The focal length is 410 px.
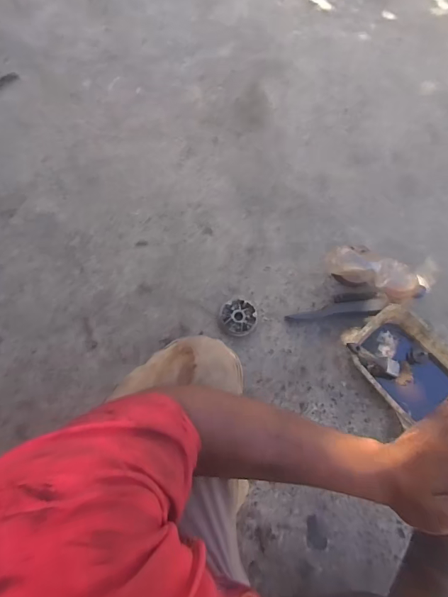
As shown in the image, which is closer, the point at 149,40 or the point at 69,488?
the point at 69,488

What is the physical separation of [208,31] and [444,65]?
73.0 cm

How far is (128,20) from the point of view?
3.977 feet

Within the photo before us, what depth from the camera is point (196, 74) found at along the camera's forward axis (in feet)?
4.105

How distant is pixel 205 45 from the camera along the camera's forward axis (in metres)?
1.290

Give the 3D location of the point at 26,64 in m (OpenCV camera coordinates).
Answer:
(-0.579, -0.684, 1.197)

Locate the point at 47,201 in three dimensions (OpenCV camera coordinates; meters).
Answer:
(-0.440, -0.243, 1.017)

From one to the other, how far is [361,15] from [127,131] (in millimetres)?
854

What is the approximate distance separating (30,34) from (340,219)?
3.549 ft

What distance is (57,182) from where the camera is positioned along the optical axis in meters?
1.026

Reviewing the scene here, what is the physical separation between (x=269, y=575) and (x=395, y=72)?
4.455 feet

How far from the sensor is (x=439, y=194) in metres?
1.040

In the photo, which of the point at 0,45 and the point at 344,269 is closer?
the point at 344,269

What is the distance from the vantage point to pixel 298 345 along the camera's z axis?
2.989 feet

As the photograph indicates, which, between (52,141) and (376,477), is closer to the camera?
(376,477)

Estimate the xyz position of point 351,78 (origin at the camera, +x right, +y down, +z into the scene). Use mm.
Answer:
(389, -669, 1242)

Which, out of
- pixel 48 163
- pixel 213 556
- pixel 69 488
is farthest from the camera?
pixel 48 163

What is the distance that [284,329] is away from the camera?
0.919 meters

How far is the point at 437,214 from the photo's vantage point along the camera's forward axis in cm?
103.9

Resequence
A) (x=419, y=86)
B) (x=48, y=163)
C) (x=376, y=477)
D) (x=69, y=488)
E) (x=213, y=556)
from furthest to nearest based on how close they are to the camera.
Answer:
(x=419, y=86) > (x=48, y=163) > (x=213, y=556) > (x=376, y=477) > (x=69, y=488)

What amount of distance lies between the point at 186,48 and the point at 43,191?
0.669 m

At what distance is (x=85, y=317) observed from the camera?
905mm

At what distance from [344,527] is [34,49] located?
4.909 feet
